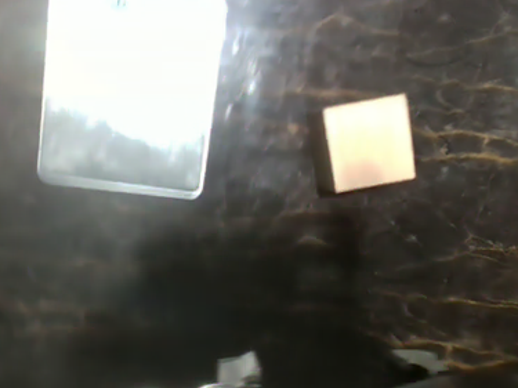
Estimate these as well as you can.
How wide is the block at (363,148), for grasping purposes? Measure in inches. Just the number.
2.2
